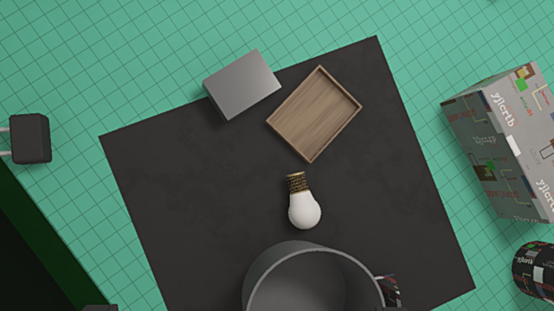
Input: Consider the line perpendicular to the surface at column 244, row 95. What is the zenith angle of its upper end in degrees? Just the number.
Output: 0
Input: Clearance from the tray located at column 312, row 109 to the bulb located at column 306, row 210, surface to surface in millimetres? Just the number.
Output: 10
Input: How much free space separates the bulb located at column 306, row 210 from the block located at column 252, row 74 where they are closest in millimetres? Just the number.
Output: 66
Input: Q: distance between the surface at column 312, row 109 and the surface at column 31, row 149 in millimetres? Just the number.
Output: 233
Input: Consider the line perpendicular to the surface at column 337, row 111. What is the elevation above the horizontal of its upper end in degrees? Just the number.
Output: 90
